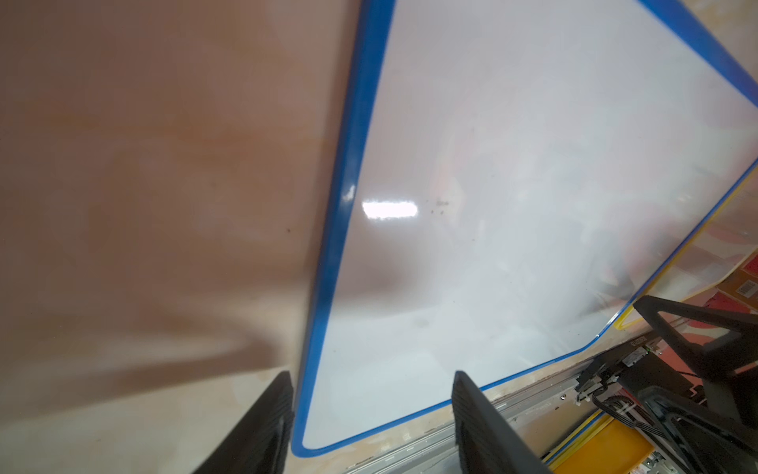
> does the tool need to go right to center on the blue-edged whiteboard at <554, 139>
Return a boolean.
True
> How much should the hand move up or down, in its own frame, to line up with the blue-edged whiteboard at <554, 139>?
It's 0.074 m up in the gripper's frame.
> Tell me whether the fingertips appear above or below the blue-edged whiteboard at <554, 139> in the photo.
In the photo, the fingertips are below the blue-edged whiteboard at <554, 139>.
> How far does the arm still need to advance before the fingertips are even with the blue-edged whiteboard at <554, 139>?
The blue-edged whiteboard at <554, 139>: 0.032 m.
